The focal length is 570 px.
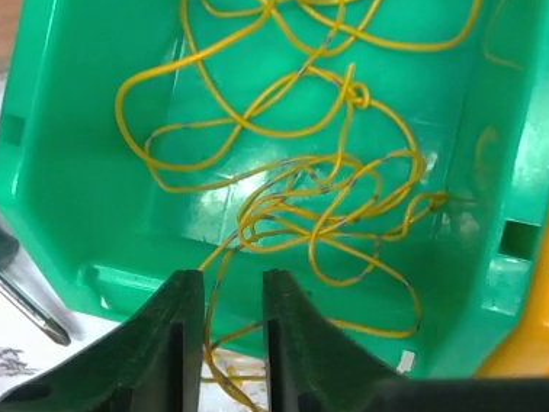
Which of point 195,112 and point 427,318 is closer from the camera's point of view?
point 427,318

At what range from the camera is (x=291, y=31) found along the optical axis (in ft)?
0.63

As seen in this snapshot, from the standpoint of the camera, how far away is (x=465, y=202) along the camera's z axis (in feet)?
0.48

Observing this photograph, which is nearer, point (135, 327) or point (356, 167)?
point (135, 327)

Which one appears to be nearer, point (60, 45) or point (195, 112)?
point (60, 45)

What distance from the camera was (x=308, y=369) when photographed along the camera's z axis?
8.2 cm

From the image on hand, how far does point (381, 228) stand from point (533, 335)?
0.08 meters

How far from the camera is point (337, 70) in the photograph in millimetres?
189

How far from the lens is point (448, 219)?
0.17 meters

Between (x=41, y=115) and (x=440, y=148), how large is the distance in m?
0.12

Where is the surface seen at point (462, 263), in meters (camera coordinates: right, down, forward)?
(0.043, 0.013, 0.132)

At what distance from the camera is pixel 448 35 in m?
0.18

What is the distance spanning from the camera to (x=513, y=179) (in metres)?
0.11

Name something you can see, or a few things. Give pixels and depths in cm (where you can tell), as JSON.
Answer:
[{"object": "green bin", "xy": [77, 74], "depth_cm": 14.0}, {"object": "yellow cable", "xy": [339, 103]}]

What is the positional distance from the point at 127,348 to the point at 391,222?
115 mm

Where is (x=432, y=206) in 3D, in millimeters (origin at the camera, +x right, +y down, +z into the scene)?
(50, 0, 183)

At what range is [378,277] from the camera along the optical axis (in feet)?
0.60
